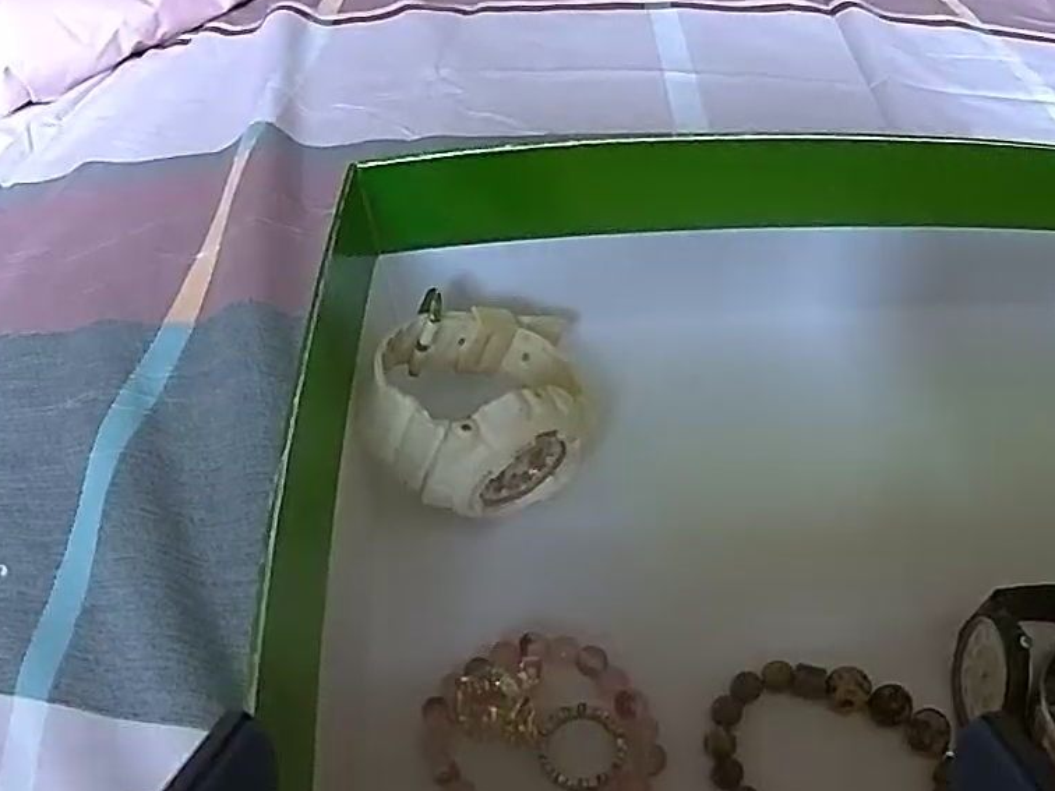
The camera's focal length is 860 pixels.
[request] Which side of centre would the shallow green box at (299,486) appear on in a copy of this photo wrongly mirrored left-to-right once, left or right?
[reply] Right
[request] Turn this picture through a full turn: is the shallow green box at (299,486) then on the right or left of it?
[reply] Left
